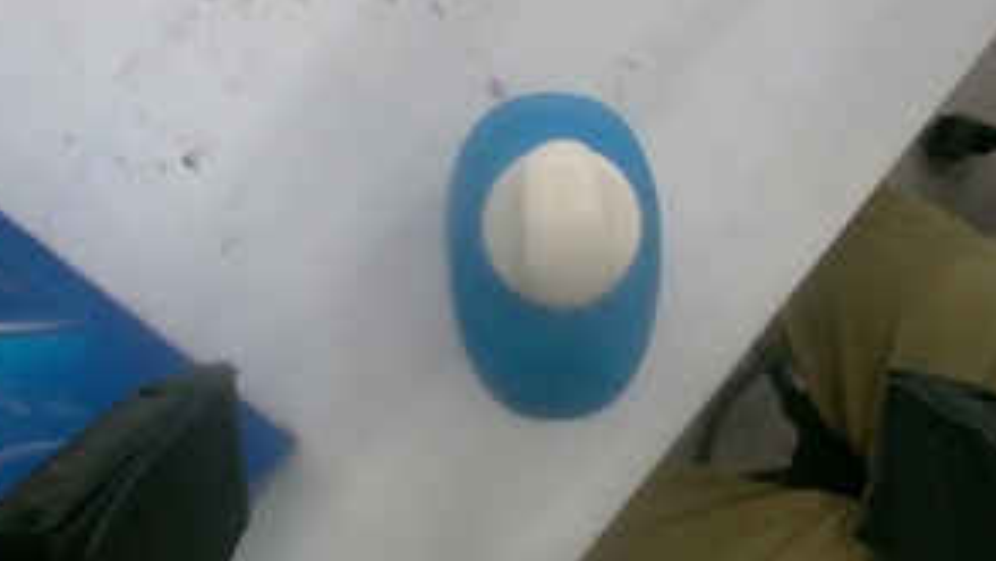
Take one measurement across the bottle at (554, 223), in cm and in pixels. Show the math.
Physical span ~ 8.0 cm
Endpoints: (554, 93), (554, 416)
Span in pixels = 416 - 93 = 323 px
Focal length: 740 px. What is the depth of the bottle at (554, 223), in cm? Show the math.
Distance from the camera = focal length * physical span / span in pixels = 740 * 8.0 / 323 = 18.3 cm
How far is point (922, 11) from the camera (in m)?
0.32
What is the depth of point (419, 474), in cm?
35.0
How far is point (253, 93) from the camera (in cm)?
33.5
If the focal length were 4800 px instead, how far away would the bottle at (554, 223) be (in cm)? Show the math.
Distance from the camera = focal length * physical span / span in pixels = 4800 * 8.0 / 323 = 118.9 cm
